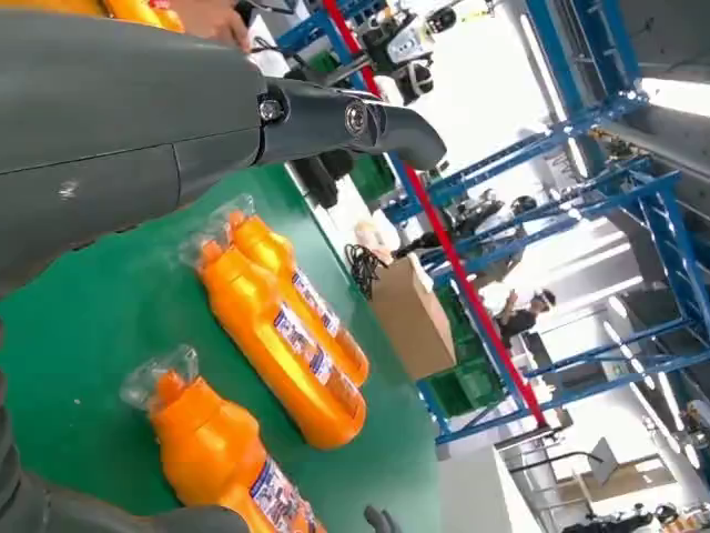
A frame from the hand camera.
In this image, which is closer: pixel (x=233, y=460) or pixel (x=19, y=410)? Pixel (x=19, y=410)
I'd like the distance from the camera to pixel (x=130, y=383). 35.2 centimeters
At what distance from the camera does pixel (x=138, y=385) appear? 34.6 centimeters
